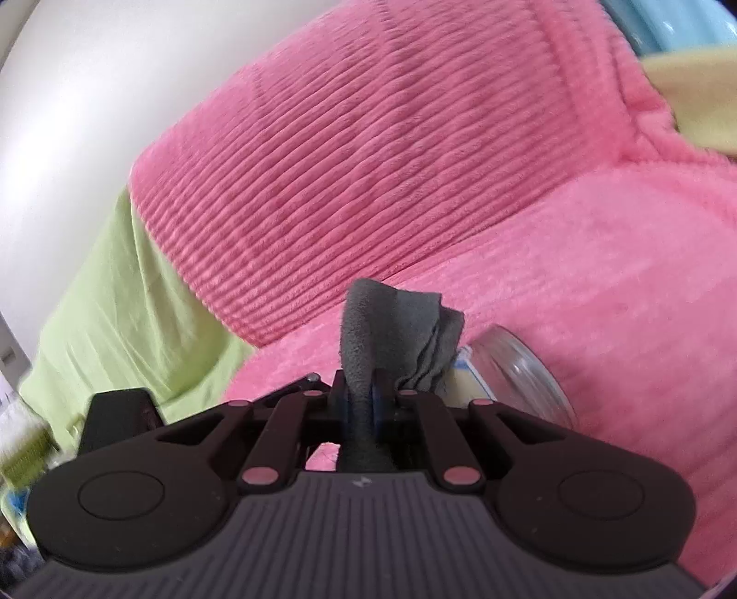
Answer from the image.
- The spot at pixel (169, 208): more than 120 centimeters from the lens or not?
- no
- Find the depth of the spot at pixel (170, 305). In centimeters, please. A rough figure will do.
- That's 63 centimeters.
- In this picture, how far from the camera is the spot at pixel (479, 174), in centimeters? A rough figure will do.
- It's about 45 centimeters away.
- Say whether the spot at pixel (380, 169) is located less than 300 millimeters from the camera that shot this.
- no
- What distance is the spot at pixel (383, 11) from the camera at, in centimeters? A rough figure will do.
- Depth: 38 centimeters.
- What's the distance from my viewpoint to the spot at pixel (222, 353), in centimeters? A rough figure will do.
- Maybe 67 centimeters.
